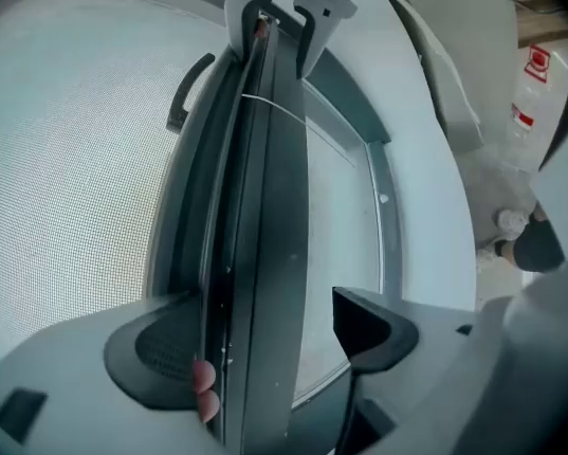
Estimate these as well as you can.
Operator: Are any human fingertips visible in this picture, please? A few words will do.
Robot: Yes, near the bottom.
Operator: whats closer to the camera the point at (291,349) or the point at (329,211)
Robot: The point at (291,349).
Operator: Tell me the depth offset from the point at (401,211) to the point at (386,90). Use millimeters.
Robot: Approximately -183 millimetres.
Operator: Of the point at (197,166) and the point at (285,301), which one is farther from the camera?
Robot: The point at (285,301).
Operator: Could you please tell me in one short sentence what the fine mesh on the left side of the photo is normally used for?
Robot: Fine mesh like this is normally used to let air through while keeping insects or debris out.
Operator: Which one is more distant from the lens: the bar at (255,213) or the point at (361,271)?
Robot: The point at (361,271).
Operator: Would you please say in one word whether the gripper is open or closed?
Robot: Open
